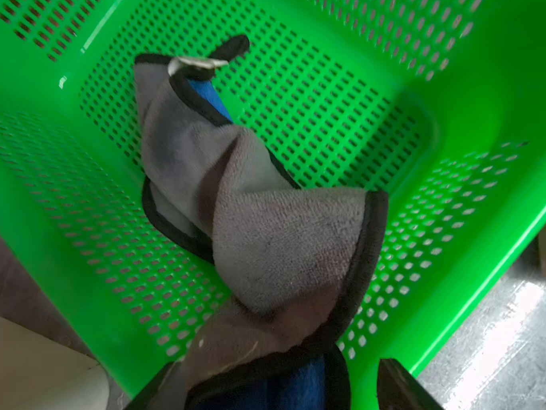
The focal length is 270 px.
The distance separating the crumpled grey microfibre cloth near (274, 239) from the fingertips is 0.06 m.
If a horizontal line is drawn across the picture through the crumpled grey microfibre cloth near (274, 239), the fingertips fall below it.
